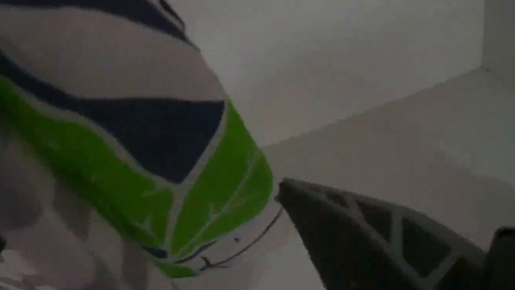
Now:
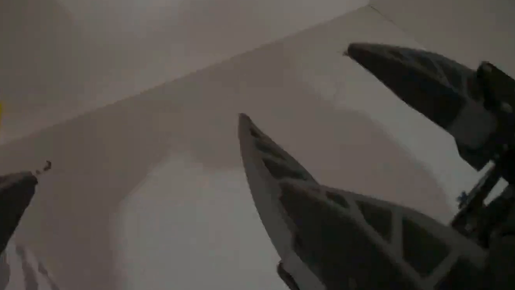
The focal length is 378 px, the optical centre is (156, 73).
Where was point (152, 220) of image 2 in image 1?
out of view
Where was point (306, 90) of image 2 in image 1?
[439, 158]
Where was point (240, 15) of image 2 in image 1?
[358, 75]
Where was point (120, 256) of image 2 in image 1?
out of view
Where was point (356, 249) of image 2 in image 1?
on the gripper
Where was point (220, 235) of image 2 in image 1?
out of view
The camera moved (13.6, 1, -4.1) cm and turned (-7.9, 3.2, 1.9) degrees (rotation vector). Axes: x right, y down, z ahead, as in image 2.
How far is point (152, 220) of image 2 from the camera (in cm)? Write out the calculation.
Match in image 1: out of view, so can't triangulate
Depth by eye ≈ 45.6 cm
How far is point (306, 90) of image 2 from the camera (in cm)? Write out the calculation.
Match in image 1: (439, 158)
Lens distortion: too large to triangulate
Depth by eye ≈ 53.3 cm
